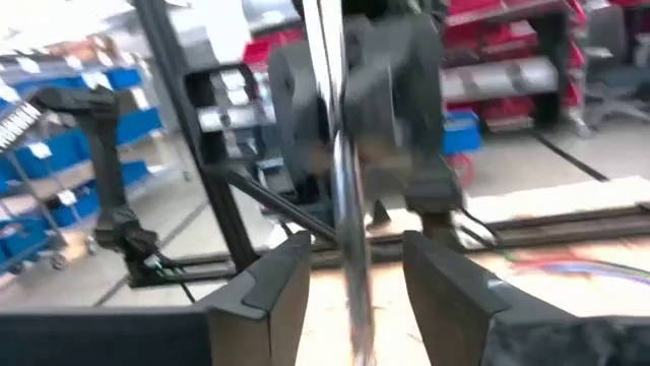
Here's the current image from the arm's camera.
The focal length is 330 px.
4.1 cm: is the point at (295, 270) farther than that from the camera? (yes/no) Yes.
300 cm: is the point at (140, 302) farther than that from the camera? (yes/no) No.
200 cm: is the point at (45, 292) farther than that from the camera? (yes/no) Yes.
